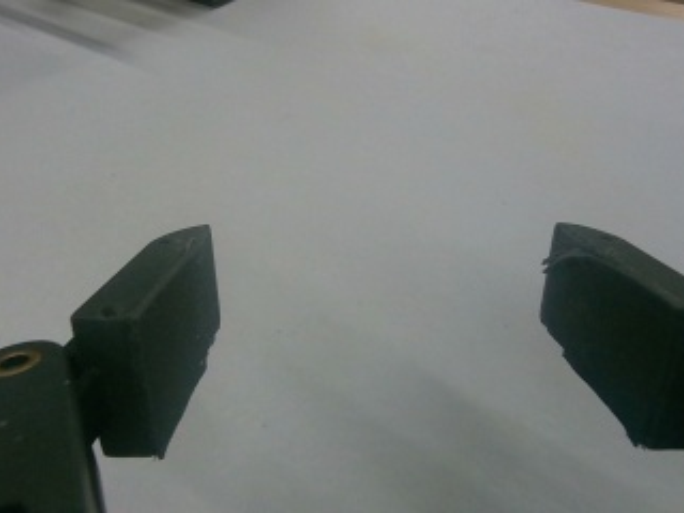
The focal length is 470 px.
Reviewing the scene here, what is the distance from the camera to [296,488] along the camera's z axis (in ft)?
0.377

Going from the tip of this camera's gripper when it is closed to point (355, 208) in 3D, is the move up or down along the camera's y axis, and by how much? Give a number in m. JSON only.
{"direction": "up", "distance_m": 0.025}

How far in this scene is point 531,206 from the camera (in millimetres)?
184

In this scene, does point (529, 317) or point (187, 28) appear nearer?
point (529, 317)

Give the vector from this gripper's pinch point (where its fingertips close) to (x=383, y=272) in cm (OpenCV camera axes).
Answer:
(0.4, -0.1, 4.9)

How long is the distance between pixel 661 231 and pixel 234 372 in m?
0.164

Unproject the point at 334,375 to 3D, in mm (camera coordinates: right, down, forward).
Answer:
(-2, 35, 136)

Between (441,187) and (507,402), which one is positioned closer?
(507,402)

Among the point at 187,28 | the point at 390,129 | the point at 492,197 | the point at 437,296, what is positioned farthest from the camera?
the point at 187,28

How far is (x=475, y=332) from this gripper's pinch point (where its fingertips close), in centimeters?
4.9

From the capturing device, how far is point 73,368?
68mm

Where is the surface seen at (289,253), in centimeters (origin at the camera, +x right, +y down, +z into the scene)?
(-1.9, -0.1, 16.8)

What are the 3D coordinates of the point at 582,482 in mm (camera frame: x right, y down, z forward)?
(61, 57, 115)

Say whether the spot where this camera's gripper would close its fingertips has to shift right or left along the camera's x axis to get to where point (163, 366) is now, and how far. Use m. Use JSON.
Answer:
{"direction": "left", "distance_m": 0.038}

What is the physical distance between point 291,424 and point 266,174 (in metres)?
0.110

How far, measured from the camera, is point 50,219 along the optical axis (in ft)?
0.591

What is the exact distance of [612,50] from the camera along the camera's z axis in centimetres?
27.2

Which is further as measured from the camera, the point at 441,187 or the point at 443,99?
the point at 443,99

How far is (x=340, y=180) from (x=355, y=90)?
0.074m

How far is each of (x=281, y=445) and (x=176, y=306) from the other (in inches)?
2.46

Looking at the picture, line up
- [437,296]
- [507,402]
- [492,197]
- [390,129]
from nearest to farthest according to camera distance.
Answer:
1. [507,402]
2. [437,296]
3. [492,197]
4. [390,129]

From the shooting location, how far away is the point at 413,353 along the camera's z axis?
0.140 m

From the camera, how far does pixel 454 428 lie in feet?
0.410

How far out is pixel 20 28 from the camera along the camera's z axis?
0.991 ft

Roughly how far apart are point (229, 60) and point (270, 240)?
14.8 centimetres

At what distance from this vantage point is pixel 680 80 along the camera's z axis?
0.819 ft

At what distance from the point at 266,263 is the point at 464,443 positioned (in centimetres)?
8.7
